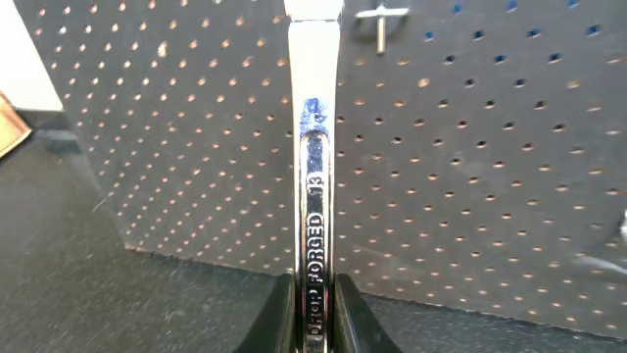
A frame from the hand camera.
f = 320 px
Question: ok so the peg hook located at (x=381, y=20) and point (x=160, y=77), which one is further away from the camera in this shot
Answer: point (x=160, y=77)

